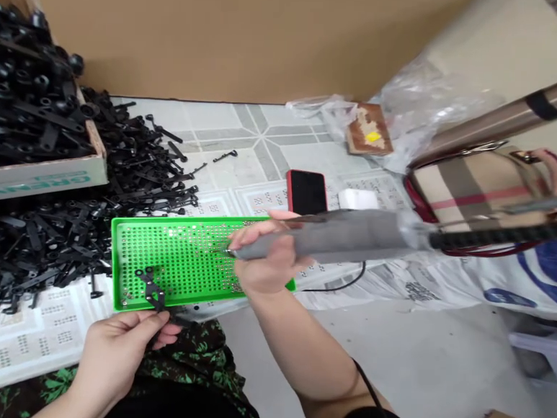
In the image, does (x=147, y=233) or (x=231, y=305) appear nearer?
(x=147, y=233)

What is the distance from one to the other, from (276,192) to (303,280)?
0.20m

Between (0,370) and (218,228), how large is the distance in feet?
1.10

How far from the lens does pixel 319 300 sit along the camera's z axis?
111.0cm

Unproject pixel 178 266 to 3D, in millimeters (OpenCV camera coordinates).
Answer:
(-131, 103, 276)

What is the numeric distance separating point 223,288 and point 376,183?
1.464 feet

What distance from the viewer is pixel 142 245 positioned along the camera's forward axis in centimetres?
25.8

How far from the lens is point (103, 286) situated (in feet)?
0.73

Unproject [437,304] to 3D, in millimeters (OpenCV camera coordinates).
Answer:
(454, 389, 841)

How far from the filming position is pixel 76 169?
0.13 m

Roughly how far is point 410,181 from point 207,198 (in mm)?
477

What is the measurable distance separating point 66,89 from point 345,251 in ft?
0.81

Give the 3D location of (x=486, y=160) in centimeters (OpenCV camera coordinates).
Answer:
(33.8, -10.5, 55.3)

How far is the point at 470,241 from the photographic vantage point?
0.16 m

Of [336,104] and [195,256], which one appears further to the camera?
[336,104]

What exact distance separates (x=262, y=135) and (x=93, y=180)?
36.4cm

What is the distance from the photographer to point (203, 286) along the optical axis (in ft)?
0.93

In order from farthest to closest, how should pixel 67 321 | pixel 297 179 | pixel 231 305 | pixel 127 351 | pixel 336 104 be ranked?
1. pixel 336 104
2. pixel 297 179
3. pixel 231 305
4. pixel 67 321
5. pixel 127 351

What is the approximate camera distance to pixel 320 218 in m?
0.19

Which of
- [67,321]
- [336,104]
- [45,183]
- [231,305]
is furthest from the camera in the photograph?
[336,104]

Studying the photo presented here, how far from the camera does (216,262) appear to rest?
0.31 meters

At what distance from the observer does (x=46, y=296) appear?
182mm
